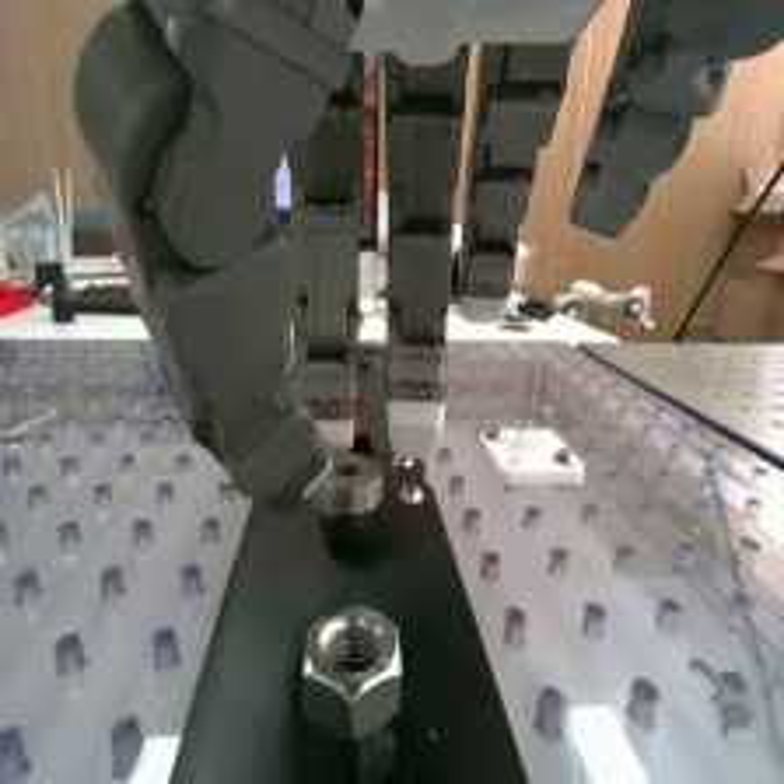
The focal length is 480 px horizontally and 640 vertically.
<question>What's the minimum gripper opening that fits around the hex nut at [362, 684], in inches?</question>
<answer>Close to 0.7 inches.</answer>
